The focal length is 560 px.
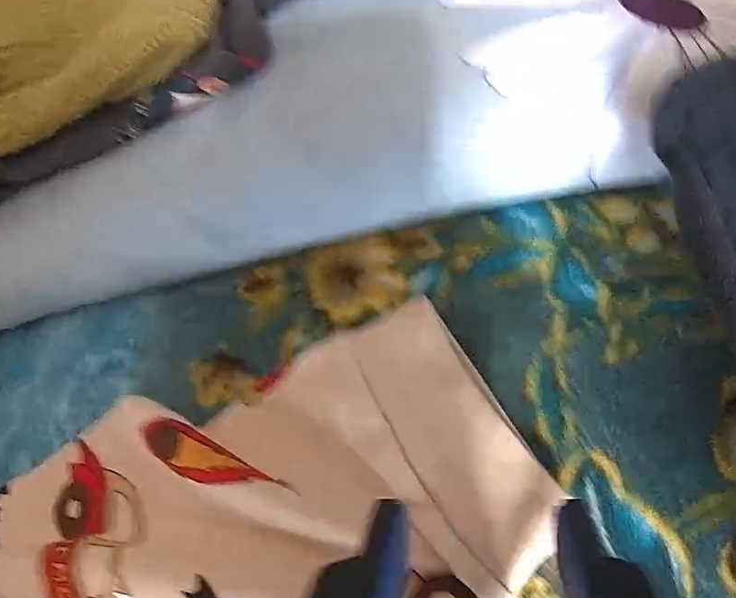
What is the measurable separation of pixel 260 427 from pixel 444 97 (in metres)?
0.15

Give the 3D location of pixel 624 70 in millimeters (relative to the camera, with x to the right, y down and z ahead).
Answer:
(98, -96, 197)

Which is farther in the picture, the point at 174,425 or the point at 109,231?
the point at 109,231

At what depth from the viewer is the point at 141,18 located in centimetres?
24.1

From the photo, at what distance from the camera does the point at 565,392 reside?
7.08 inches

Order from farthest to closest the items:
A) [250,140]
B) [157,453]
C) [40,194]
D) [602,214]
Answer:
[40,194] > [250,140] > [602,214] > [157,453]

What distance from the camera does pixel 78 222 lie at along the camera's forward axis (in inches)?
10.17

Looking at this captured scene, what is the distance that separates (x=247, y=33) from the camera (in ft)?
0.89

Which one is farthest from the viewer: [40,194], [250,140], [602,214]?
[40,194]

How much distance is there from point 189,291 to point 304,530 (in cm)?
13.6

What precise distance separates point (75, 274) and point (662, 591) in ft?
0.94

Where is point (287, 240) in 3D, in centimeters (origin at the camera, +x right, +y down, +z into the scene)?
(-3.5, -2.6, 24.3)

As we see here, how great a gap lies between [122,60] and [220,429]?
0.599 ft

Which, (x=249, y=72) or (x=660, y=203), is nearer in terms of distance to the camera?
(x=660, y=203)

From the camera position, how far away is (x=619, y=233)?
0.687 ft

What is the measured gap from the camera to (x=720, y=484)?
0.14 meters

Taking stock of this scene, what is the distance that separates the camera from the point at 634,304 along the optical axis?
0.625 feet

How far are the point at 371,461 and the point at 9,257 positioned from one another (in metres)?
0.24

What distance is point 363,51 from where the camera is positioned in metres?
0.25

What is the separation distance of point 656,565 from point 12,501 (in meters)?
0.27

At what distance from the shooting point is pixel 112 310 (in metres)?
0.27

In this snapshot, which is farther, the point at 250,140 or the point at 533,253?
the point at 250,140

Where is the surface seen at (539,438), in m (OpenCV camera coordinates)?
(0.056, 0.046, 0.174)
